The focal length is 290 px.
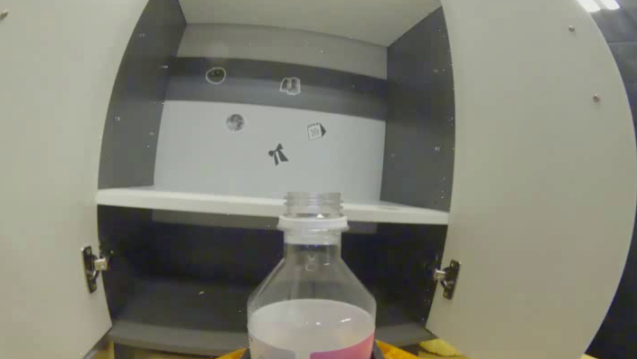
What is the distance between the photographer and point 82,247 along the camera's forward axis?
23.7cm

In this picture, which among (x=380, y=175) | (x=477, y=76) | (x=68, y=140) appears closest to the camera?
(x=68, y=140)

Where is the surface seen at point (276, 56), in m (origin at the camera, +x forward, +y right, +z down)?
(0.606, -0.091, -0.323)

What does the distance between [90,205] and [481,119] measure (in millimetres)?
516

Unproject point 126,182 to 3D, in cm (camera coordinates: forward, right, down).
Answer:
(39.3, -31.0, -0.1)

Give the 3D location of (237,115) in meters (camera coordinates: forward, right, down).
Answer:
(0.589, -0.172, -0.159)

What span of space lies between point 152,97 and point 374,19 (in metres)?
0.492

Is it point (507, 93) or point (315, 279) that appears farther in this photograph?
point (507, 93)

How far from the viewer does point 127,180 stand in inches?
15.76

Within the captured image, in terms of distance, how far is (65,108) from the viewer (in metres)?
0.197

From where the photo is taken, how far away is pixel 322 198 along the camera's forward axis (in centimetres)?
13.3

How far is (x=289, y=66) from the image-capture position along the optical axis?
61.4 centimetres

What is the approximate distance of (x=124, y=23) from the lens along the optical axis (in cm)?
27.2

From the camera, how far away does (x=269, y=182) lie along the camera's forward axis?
0.606 m

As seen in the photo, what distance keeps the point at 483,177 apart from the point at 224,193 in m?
0.483

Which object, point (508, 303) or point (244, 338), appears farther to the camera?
point (244, 338)

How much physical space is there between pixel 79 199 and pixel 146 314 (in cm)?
21.6

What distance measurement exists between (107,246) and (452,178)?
504mm

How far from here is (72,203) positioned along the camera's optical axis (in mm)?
224

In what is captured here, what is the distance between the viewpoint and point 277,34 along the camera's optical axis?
604 millimetres

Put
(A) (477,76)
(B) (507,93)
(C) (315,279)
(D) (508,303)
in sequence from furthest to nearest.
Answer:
1. (A) (477,76)
2. (B) (507,93)
3. (D) (508,303)
4. (C) (315,279)

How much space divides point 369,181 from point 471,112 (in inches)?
13.35
